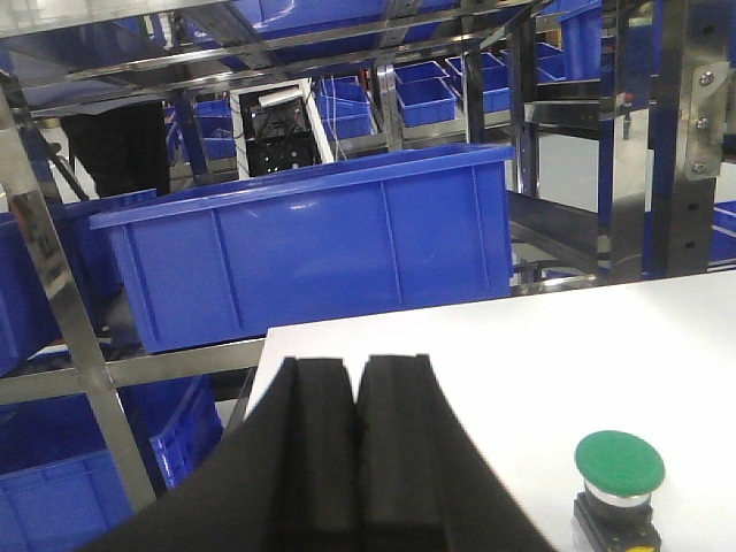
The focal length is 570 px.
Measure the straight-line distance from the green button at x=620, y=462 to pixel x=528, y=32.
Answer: 1058 millimeters
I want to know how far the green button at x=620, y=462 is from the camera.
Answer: 260 millimeters
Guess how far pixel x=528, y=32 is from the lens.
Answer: 1145 millimeters
